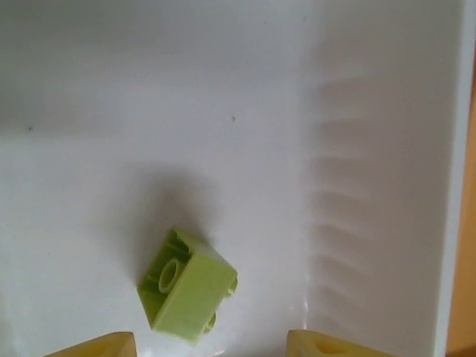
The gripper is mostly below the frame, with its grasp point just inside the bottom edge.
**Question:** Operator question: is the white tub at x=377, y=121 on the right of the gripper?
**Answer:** Yes.

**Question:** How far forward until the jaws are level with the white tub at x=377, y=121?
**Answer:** 6.6 cm.

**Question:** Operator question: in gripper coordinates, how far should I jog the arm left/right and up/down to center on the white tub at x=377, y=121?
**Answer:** 6.0 cm right / 4.1 cm up.

